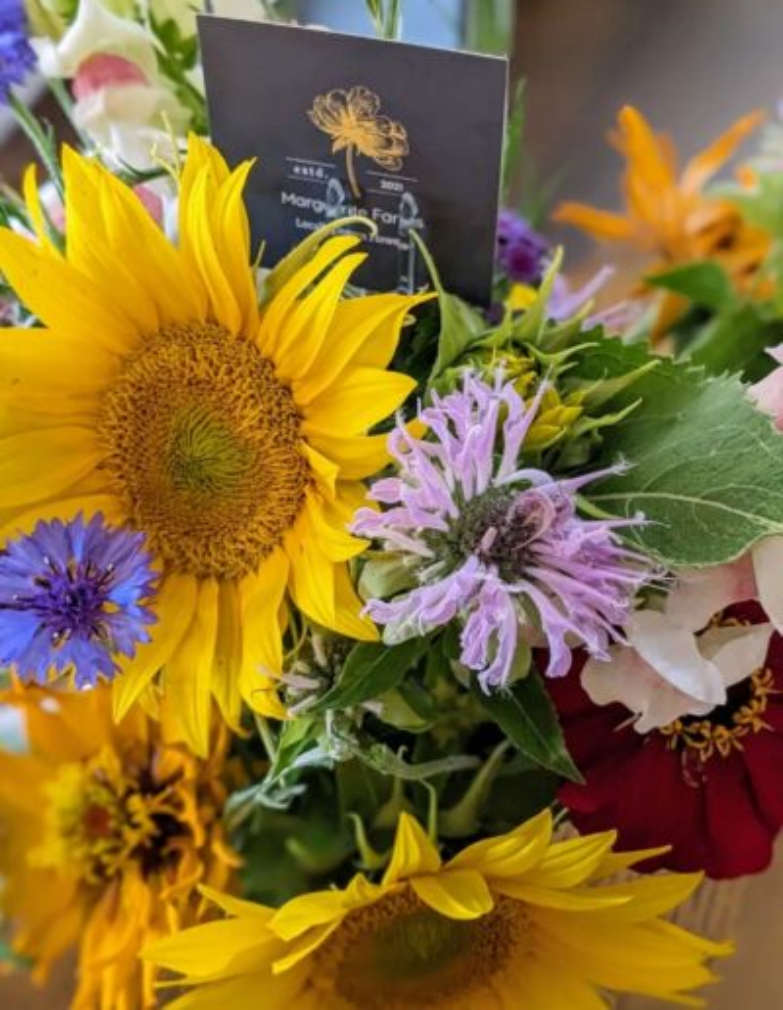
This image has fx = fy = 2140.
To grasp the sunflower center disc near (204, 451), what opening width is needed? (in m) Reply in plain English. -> The breadth of the sunflower center disc near (204, 451) is about 0.049 meters.
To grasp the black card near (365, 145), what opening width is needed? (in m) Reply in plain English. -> The breadth of the black card near (365, 145) is about 0.063 meters.
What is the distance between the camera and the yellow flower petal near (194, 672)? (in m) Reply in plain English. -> From the lens, the yellow flower petal near (194, 672) is about 0.407 meters away.
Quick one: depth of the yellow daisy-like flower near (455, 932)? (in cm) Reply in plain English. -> The depth of the yellow daisy-like flower near (455, 932) is 44.7 centimeters.
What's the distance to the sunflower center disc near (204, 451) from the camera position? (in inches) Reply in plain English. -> From the viewpoint of this photo, the sunflower center disc near (204, 451) is 16.2 inches away.
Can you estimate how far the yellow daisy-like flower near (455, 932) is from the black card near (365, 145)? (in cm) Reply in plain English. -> The Euclidean distance from the black card near (365, 145) to the yellow daisy-like flower near (455, 932) measures 16.5 centimeters.
